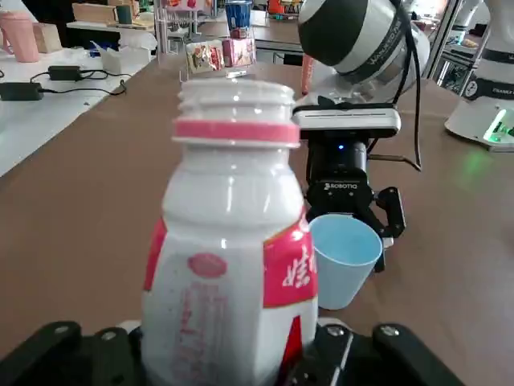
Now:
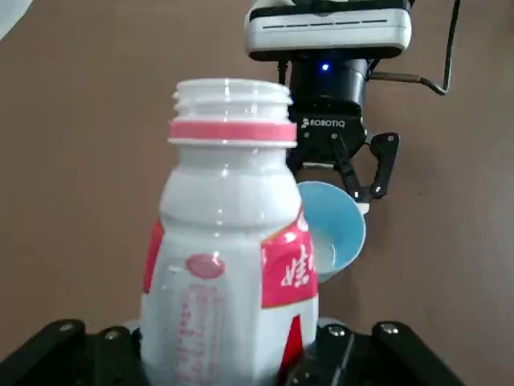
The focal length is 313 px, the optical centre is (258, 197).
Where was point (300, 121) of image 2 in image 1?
[323, 185]
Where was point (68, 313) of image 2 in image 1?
hidden
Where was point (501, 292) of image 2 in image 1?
[501, 318]
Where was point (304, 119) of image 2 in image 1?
[326, 183]
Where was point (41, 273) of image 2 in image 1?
[94, 308]
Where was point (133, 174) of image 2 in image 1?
hidden
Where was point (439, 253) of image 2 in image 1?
[443, 290]
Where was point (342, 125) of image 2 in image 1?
[355, 187]
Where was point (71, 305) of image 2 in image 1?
hidden
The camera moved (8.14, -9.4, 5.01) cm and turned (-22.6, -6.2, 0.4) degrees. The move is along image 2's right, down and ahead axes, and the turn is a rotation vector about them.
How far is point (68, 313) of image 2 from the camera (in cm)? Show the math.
Match in image 1: hidden, so can't triangulate
Depth ~ 28.2 cm
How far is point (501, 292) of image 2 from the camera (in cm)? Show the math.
Match in image 1: (501, 318)
Lens distortion: small
Without the rotation = (501, 318) rotated by (22.6, 6.2, -0.4) degrees = (540, 192)
Parallax in y = 192 - 292 = -100 px
Pixels from centre = 192 - 197 = -5 px
Depth = (focal length * move down - pixels from centre * move ahead) / parallax = (313 * (-9.4) - (-5) * 5.01) / (-100) = (-2942.2 - (-25.05)) / (-100) = -2917.15 / (-100) = 29.2 cm
